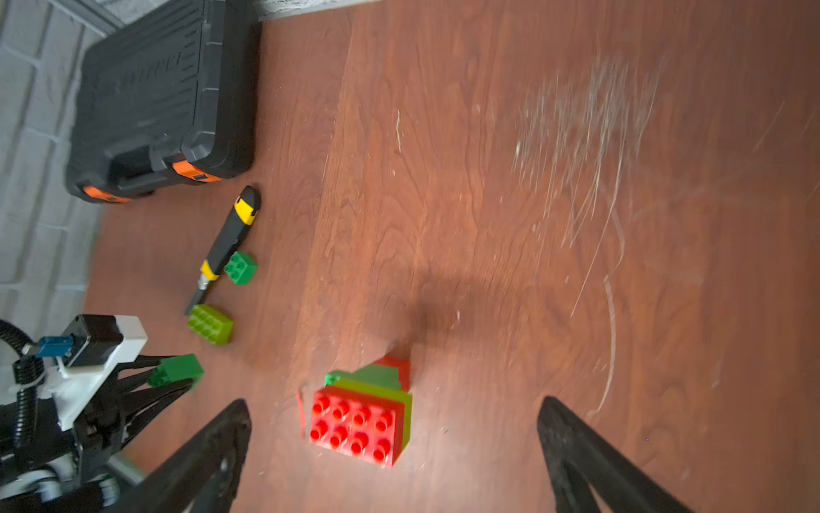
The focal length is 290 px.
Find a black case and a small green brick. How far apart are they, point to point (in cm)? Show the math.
Black case: at (166, 97), depth ≈ 41.3 cm
Small green brick: at (209, 323), depth ≈ 40.2 cm
Gap across the image ≈ 30.8 cm
Depth gap = 41.3 - 40.2 = 1.1 cm
Straight-line distance = √(gap across the image² + depth gap²) = √(30.8² + 1.1²) = 30.8 cm
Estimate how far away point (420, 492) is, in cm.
30.0
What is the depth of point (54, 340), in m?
0.243
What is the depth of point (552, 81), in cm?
30.3
